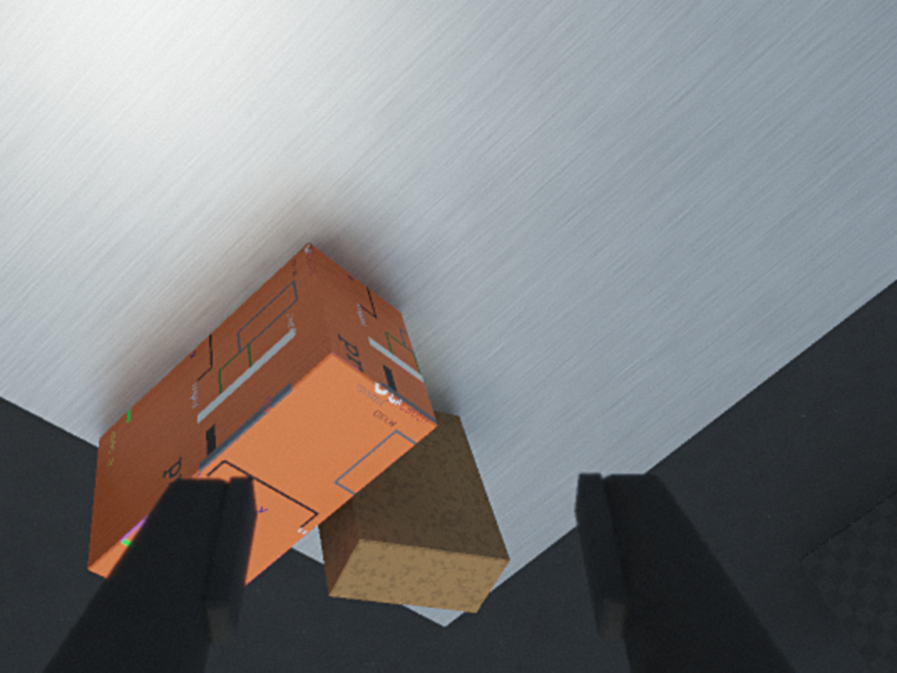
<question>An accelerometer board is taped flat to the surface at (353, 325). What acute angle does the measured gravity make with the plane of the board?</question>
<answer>0°</answer>
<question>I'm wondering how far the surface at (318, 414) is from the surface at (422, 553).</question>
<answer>8 cm</answer>
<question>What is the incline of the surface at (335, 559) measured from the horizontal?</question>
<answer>90°</answer>
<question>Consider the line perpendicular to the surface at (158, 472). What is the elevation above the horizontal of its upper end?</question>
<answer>0°</answer>
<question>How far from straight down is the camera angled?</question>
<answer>40°</answer>
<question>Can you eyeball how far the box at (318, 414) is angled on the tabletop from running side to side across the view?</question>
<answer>41°</answer>
